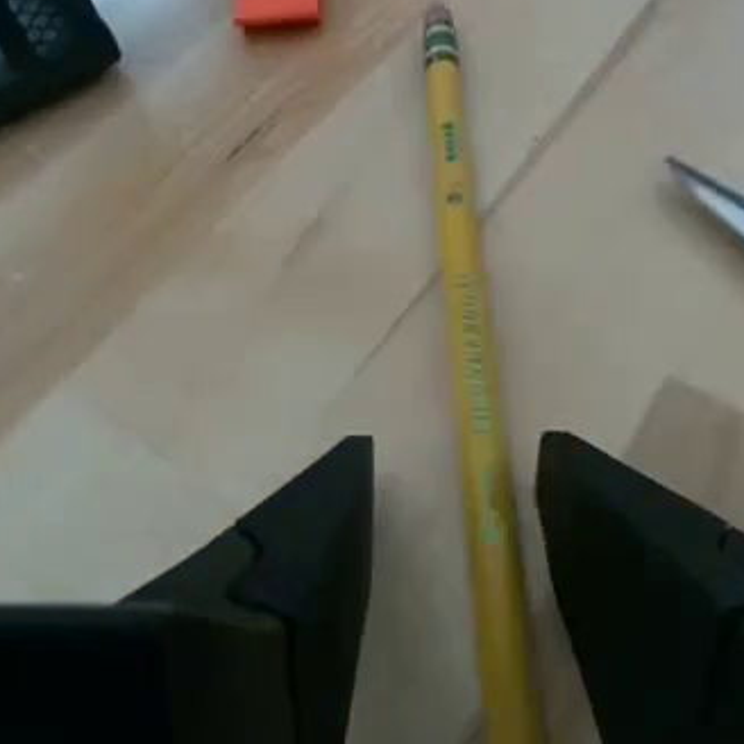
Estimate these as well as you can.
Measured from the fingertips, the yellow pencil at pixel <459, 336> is 23 mm away.
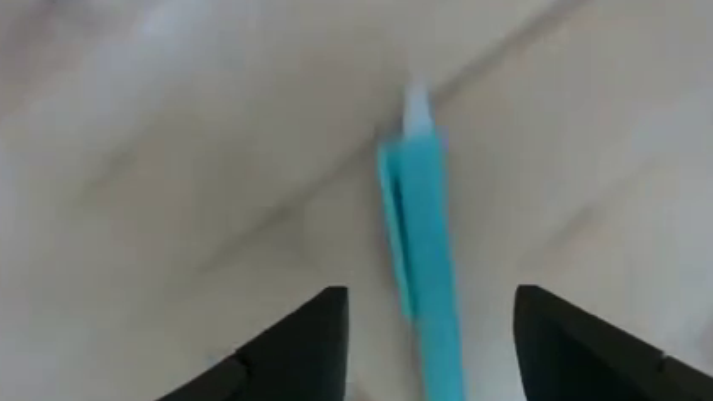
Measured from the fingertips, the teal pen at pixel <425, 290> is 9 mm away.
